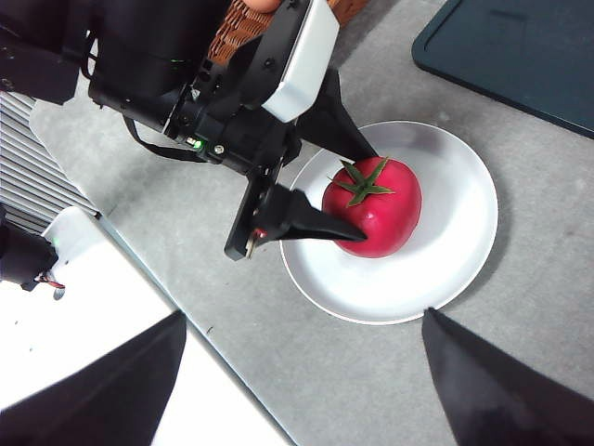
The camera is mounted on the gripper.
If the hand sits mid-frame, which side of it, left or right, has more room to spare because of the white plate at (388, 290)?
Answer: left
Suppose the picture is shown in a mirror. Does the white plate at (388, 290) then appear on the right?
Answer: no
